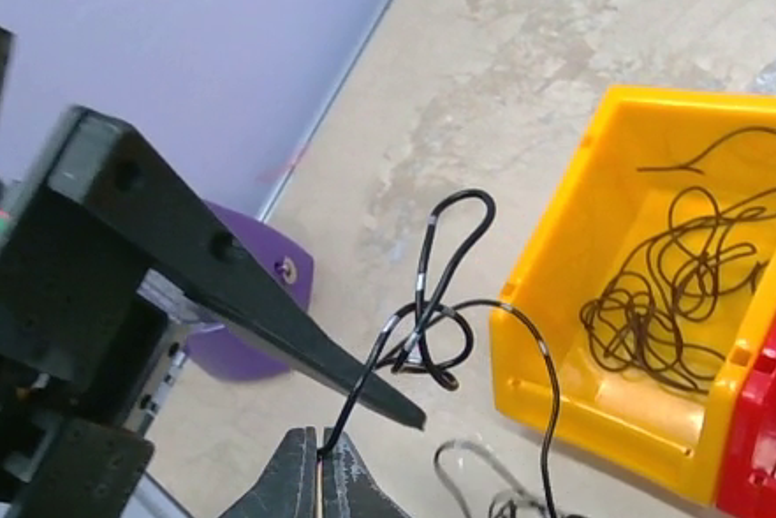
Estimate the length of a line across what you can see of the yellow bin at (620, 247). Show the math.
Actual size ~ 18.1 cm
Edges: (585, 448), (732, 95)
Size in pixels = sqrt((732 - 585)**2 + (448 - 95)**2) = 382 px
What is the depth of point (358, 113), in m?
0.602
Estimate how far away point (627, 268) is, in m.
0.398
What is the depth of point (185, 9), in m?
0.574
